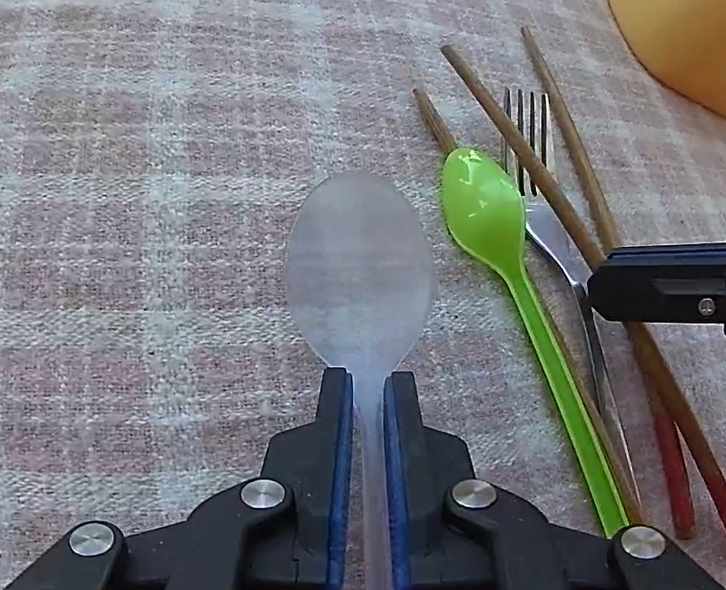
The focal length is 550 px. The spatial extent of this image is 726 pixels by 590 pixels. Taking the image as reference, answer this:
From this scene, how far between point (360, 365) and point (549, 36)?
198 millimetres

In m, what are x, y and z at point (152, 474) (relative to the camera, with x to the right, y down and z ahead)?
(-0.048, 0.042, 0.115)

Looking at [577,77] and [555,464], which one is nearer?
[555,464]

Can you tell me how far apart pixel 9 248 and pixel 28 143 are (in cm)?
3.3

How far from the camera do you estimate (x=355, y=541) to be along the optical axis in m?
0.12

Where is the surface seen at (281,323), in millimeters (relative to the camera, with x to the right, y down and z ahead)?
(-21, 7, 140)

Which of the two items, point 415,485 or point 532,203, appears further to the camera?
point 532,203

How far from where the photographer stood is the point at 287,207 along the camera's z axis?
0.15 metres

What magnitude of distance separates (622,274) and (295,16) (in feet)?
0.47

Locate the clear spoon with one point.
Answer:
(361,255)

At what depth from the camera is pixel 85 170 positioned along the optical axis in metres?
0.14

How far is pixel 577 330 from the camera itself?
0.562 feet

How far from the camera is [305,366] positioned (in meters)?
0.14

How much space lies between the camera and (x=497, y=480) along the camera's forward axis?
143 mm

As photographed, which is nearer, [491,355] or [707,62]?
[491,355]

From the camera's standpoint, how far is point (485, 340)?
0.520ft

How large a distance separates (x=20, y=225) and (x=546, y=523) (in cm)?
13.7

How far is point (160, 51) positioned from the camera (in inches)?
6.17
